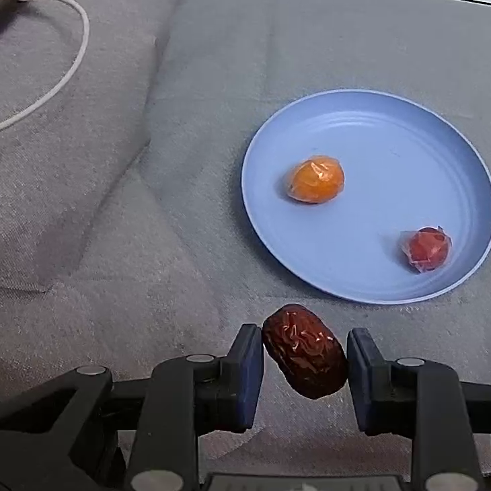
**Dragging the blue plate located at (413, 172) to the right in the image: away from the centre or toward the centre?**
Away from the centre

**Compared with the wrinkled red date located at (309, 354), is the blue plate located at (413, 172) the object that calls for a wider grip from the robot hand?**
Yes

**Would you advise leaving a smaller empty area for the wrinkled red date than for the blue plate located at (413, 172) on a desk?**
Yes

